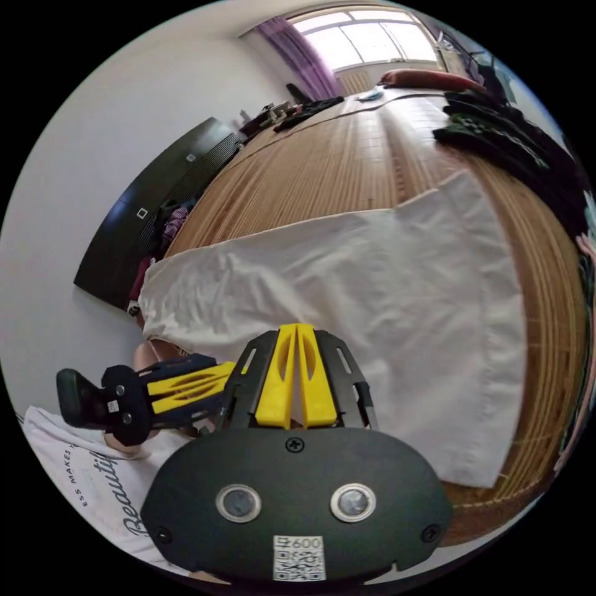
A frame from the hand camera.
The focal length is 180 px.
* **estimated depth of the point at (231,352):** 49 cm
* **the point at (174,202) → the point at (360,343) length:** 289 cm
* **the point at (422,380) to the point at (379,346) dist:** 9 cm
